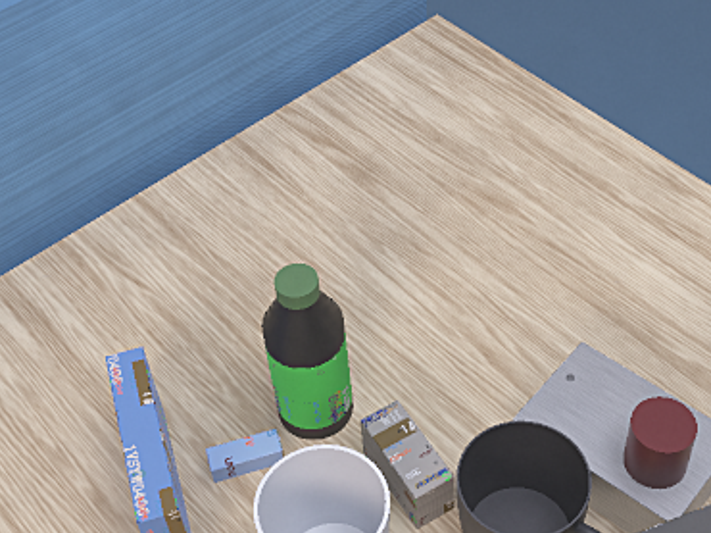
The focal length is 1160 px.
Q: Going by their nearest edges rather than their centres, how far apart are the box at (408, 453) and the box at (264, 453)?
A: 5.8 cm
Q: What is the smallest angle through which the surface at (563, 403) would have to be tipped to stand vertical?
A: 90 degrees
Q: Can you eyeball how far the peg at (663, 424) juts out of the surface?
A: 4.6 cm
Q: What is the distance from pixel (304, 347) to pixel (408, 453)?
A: 10.5 cm
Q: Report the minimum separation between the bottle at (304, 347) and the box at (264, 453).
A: 1.0 cm
